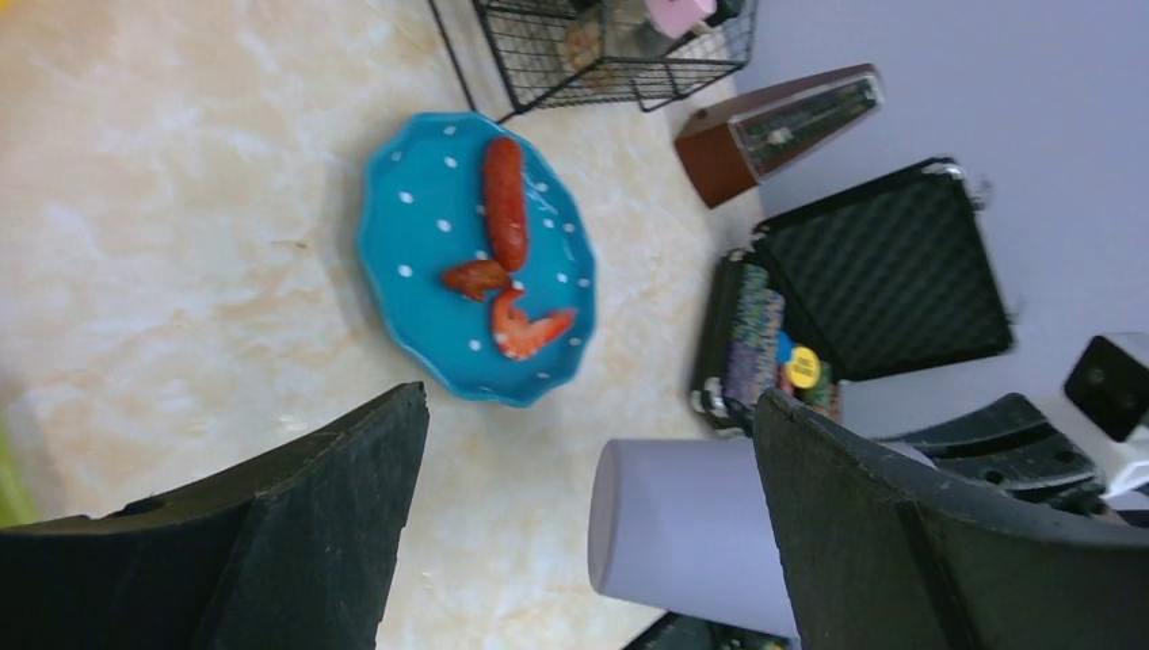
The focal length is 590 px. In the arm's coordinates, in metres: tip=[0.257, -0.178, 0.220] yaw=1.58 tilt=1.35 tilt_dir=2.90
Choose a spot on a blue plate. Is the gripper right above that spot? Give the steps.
Blue plate: at (424, 226)
Spot straight below the gripper: (264, 466)
Offset right in the picture ~ 0.060 m
Offset up in the picture ~ 0.151 m
Picture right, in the arm's axes = (cos(yaw), sin(yaw)) = (cos(1.58), sin(1.58)) = (-0.009, 1.000)
Picture up, in the arm's axes = (-sin(yaw), cos(yaw)) = (-1.000, -0.009)
Move = offset right * picture right + offset up * picture up = 0.060 * (-0.009, 1.000) + 0.151 * (-1.000, -0.009) = (-0.152, 0.059) m
Goal = tip + move = (0.257, -0.178) + (-0.152, 0.059) = (0.105, -0.119) m
Length of the move = sqrt((-0.152)**2 + 0.059**2) = 0.163 m
Lined up (within 0.02 m)? 0.163 >= 0.02, so no
